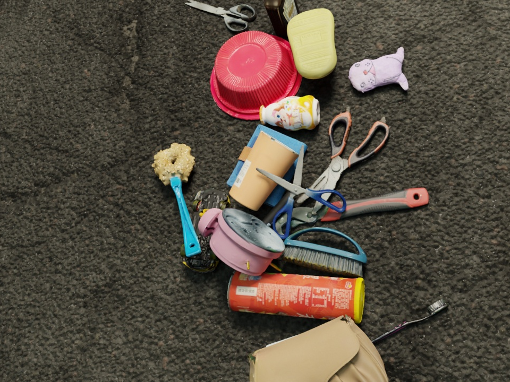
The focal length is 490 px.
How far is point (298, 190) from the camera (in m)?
0.811
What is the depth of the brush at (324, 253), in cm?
81.4
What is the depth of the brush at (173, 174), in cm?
87.4
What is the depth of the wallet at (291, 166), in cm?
89.4
